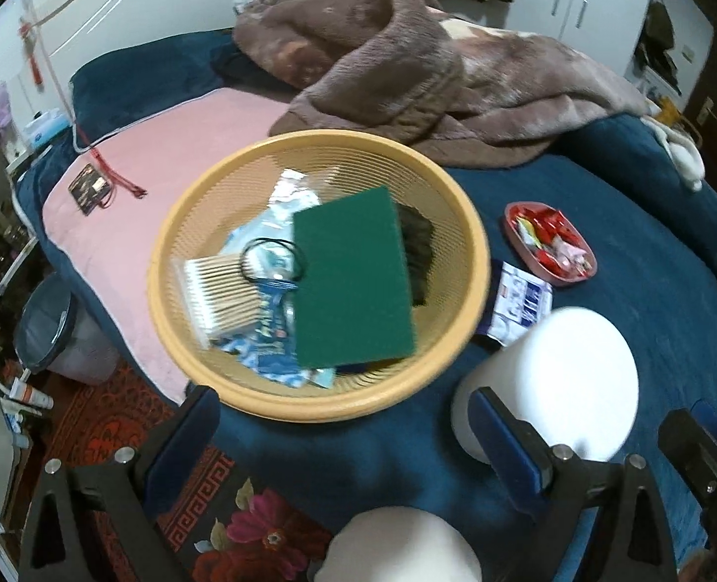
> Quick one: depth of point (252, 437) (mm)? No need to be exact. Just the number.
256
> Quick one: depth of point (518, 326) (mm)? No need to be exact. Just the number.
277
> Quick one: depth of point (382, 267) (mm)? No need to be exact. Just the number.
241
